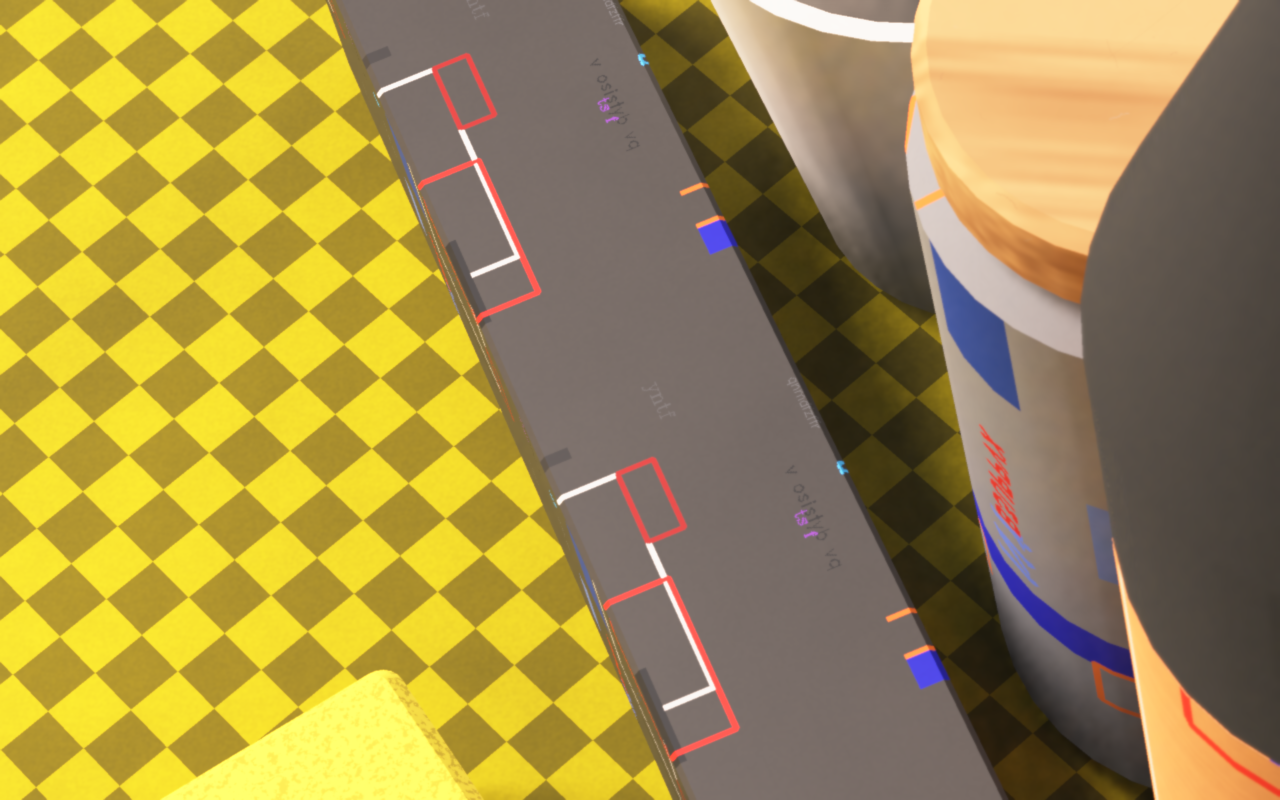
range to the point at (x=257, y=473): 0.710 meters
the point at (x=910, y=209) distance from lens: 0.674 meters
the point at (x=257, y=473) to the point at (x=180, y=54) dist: 0.081 meters
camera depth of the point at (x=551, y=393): 0.650 meters
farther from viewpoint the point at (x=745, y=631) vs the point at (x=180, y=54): the point at (x=180, y=54)
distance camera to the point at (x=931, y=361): 0.701 meters
